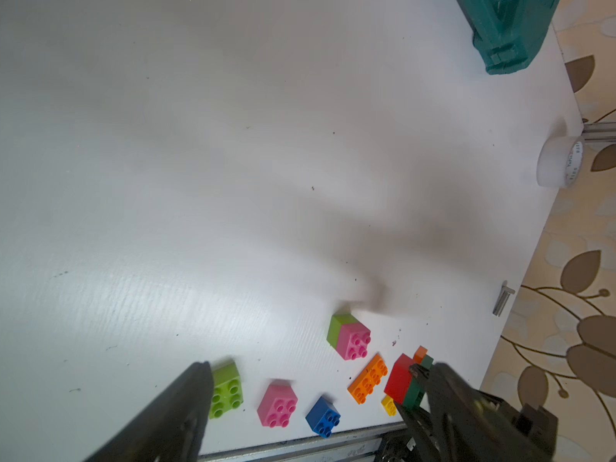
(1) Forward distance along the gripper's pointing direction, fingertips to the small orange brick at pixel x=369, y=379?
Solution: 17.5 cm
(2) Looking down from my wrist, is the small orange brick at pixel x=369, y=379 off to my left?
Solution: no
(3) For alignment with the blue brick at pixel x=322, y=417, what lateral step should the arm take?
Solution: 0.5 cm right
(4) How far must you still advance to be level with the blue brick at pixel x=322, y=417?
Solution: 12.4 cm
